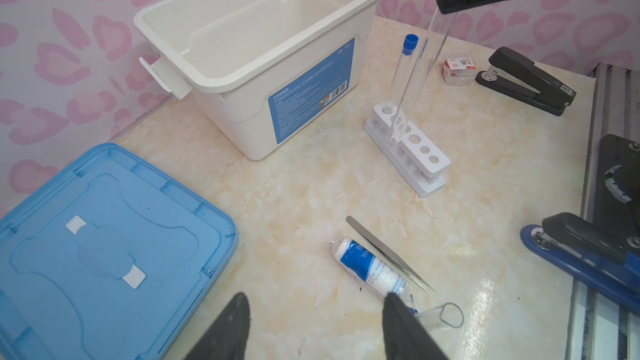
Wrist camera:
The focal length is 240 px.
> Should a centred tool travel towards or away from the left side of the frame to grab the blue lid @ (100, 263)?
Towards.
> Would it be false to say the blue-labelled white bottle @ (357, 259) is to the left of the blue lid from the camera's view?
Yes.
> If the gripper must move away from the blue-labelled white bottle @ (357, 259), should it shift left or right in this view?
Left.
